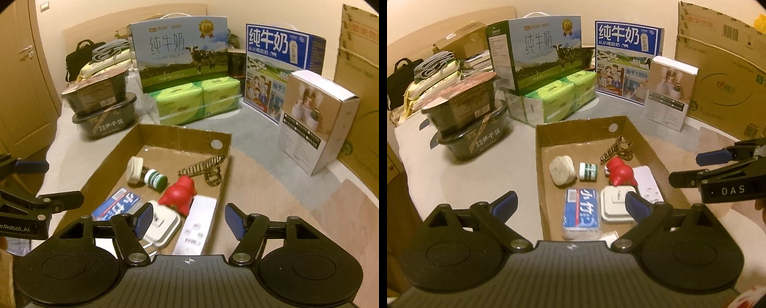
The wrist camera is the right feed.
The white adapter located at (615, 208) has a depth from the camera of 25.7 cm.
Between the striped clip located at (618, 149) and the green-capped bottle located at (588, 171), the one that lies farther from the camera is the striped clip.
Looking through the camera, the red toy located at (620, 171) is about 29.8 cm away.
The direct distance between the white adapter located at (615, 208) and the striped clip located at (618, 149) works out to 16.7 cm.
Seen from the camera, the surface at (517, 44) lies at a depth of 34.2 cm.
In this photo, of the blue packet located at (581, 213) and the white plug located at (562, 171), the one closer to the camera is the blue packet.
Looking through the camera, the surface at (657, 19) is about 79.0 cm away.
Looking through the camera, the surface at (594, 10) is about 99.5 cm away.
